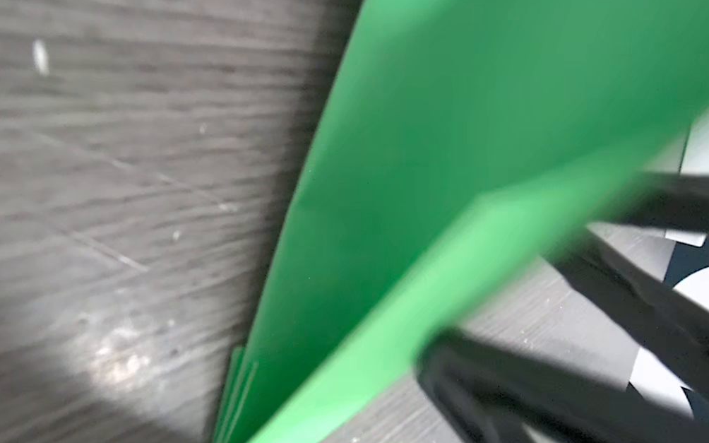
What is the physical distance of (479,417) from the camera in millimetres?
84

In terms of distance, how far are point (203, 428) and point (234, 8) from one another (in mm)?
65

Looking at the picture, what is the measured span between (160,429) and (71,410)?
0.018 m

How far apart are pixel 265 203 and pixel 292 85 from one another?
0.018 meters

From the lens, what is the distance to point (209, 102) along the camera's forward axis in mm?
65

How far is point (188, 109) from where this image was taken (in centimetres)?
6.2

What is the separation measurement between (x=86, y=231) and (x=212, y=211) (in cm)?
2.0

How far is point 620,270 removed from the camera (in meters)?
0.124

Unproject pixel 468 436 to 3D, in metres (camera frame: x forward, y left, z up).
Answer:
(0.089, -0.019, -0.036)

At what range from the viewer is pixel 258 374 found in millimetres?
83

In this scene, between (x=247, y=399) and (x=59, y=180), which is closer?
(x=59, y=180)

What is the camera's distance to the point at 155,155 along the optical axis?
0.196 ft

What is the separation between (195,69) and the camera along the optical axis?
0.202 feet

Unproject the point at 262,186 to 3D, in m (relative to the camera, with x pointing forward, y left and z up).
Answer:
(0.077, 0.015, 0.005)

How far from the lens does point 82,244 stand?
5.4cm

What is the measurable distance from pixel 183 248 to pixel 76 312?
0.018m

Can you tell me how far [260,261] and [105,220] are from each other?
0.031 m

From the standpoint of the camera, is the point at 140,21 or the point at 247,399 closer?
the point at 140,21

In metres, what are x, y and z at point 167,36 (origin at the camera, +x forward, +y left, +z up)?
(0.057, 0.024, 0.022)

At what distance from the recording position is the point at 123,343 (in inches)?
2.45
